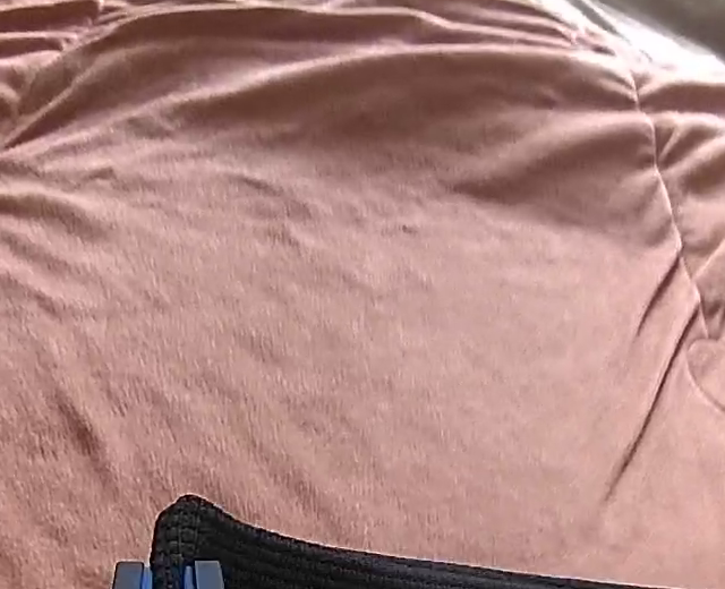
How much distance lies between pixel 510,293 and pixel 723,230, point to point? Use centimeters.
about 20.1 cm
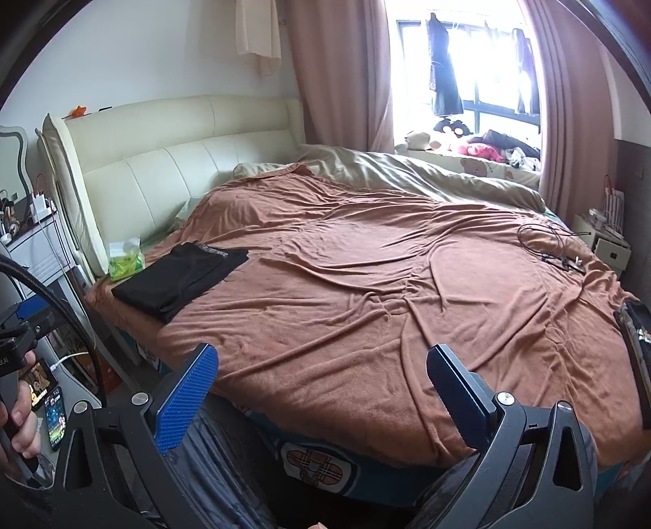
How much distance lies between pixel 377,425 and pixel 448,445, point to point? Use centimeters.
about 9.8 cm
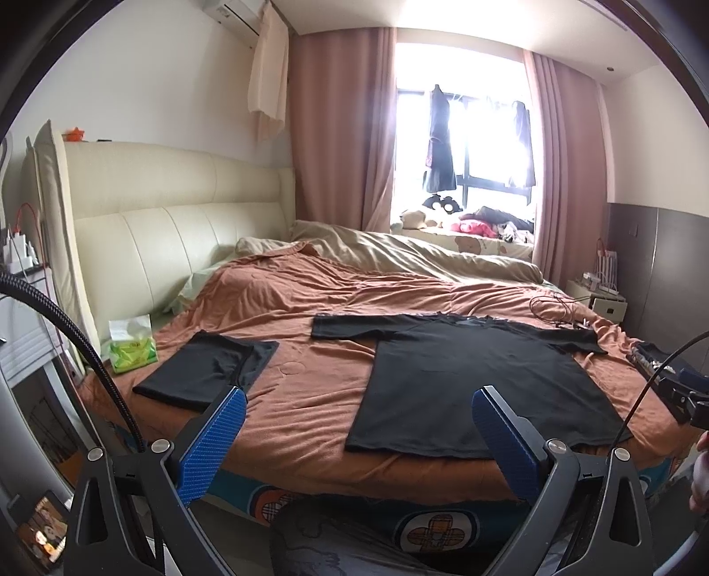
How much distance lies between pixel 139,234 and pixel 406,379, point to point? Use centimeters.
about 85.9 cm
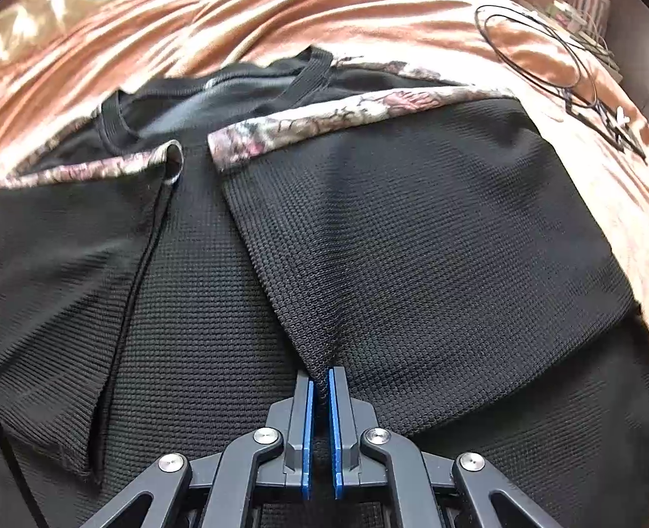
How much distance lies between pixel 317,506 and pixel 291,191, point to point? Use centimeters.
about 13.3 cm
